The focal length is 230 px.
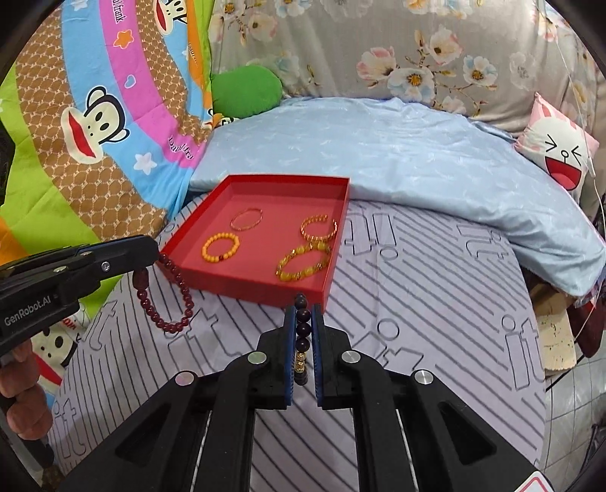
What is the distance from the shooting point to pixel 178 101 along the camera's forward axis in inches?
20.69

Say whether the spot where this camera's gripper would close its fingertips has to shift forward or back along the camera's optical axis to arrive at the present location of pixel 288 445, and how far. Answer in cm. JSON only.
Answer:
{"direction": "forward", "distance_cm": 3.4}

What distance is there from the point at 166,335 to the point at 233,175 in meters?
0.32

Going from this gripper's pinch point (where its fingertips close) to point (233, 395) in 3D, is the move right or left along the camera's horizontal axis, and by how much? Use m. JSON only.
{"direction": "left", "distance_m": 0.022}

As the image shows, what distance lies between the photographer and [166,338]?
0.25 m

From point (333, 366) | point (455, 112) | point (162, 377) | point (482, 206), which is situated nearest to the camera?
point (333, 366)

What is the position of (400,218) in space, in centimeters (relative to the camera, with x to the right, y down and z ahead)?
(16.0, -6.0, 36.4)

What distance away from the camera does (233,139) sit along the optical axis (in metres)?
0.64

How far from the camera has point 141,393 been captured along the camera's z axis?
7.59 inches

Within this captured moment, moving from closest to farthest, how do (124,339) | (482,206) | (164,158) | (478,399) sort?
(478,399)
(124,339)
(482,206)
(164,158)

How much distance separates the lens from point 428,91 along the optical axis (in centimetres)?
74.7

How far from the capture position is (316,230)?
36.0 centimetres

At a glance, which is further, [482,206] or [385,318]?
[482,206]

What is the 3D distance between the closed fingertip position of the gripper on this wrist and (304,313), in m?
0.008

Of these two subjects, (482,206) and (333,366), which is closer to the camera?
(333,366)

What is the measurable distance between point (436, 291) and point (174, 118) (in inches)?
29.45

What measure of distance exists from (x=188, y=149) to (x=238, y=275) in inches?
17.85

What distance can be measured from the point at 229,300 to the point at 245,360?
222 mm

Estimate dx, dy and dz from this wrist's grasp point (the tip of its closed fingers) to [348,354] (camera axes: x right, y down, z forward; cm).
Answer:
(1.5, 0.0, -5.1)

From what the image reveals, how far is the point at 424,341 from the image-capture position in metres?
0.22

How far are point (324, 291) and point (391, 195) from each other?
9.33 inches

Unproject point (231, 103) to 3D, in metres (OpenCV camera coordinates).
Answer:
(-0.306, -0.636, 0.800)

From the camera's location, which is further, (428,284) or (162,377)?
(428,284)

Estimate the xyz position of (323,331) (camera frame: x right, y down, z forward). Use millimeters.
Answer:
(8, 32, 95)

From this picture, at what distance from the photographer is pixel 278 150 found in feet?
1.72

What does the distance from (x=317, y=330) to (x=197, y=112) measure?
825 millimetres

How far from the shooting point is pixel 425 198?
0.36 meters
